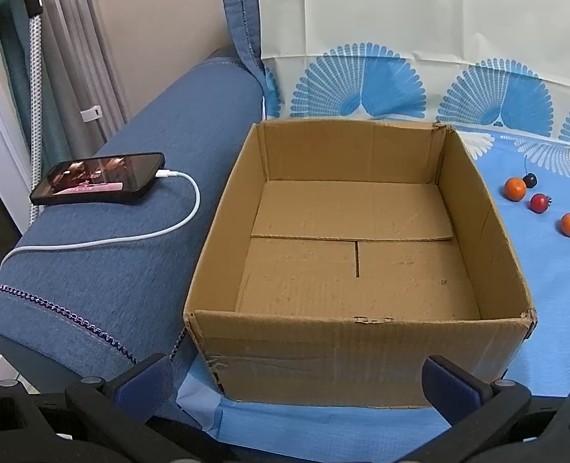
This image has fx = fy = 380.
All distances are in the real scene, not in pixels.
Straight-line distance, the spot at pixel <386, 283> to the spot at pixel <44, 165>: 80 cm.
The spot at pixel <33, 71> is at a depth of 59 cm.
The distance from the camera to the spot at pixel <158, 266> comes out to 35 cm.
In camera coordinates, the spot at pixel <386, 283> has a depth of 42 cm.
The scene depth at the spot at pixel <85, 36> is 81 cm.
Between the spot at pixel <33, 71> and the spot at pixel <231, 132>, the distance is 45 cm.
